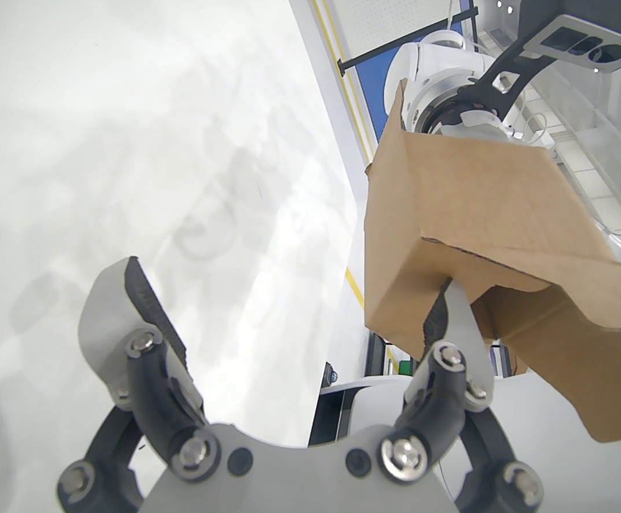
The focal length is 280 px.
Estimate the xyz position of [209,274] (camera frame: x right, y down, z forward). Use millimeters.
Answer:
(-96, 17, 259)

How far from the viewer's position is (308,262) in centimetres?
45.8

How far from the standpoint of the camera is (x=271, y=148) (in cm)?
38.3

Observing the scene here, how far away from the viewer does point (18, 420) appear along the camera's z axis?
4.84 inches

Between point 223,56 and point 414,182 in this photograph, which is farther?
point 223,56

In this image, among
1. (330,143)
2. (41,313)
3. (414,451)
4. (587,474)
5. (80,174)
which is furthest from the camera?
(330,143)

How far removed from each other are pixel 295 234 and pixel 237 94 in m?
0.196

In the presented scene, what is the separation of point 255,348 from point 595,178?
19.698 feet

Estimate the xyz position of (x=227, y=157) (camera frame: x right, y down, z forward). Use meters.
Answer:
(-0.090, -0.107, 0.299)

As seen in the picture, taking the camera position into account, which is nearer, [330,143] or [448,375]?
[448,375]

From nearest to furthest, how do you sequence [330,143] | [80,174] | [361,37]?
[80,174]
[330,143]
[361,37]

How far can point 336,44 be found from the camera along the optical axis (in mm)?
2636

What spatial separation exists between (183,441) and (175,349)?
0.129 feet

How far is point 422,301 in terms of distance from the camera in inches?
5.17

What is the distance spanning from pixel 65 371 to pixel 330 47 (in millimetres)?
3194

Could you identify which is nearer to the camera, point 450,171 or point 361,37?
point 450,171

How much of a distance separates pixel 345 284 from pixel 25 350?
2.106 meters

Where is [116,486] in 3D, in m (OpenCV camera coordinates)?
(-0.049, 0.058, 0.061)

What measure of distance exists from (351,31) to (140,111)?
3.075 m

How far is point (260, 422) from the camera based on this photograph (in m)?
0.300

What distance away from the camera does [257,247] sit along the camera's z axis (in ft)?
1.091

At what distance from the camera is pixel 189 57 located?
0.261 meters

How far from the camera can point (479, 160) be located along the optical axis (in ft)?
0.429
